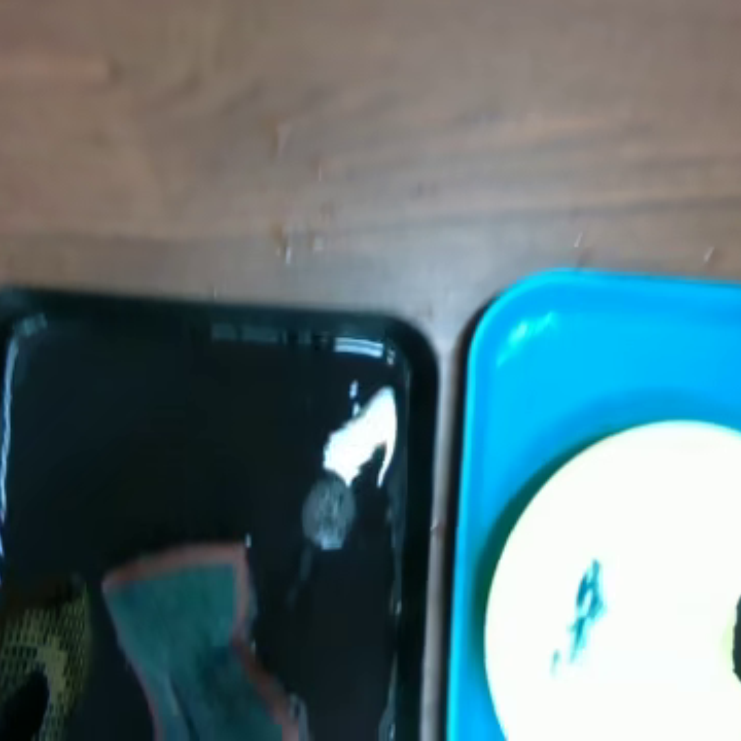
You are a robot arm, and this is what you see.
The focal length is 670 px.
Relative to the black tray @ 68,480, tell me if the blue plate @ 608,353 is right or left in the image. Right.
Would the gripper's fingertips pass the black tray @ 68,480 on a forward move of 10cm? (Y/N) N.
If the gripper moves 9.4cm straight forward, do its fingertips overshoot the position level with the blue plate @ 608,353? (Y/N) N.
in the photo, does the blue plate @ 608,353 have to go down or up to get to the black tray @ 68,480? Down.
